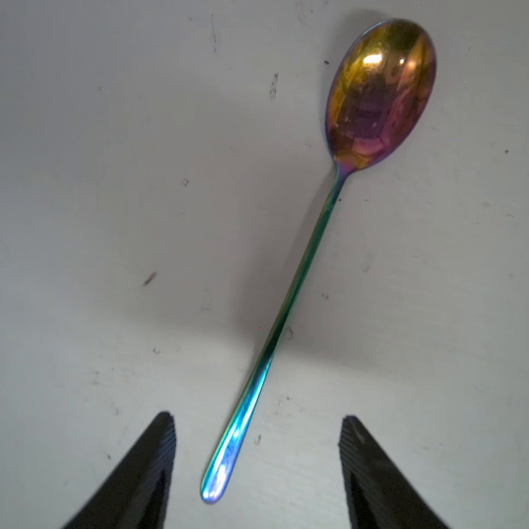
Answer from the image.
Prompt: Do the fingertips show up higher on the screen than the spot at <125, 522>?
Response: yes

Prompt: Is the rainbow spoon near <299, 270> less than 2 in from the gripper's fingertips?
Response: no

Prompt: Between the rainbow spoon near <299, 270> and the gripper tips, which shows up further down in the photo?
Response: the gripper tips

